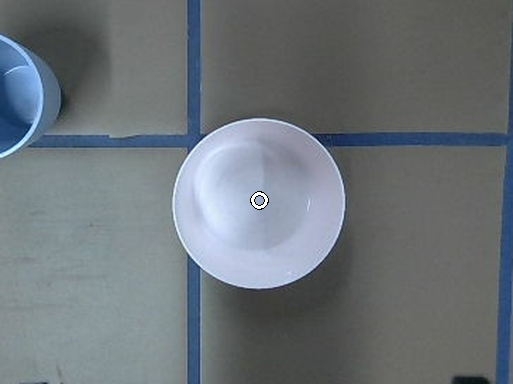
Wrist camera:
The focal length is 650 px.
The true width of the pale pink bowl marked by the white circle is 120 mm.
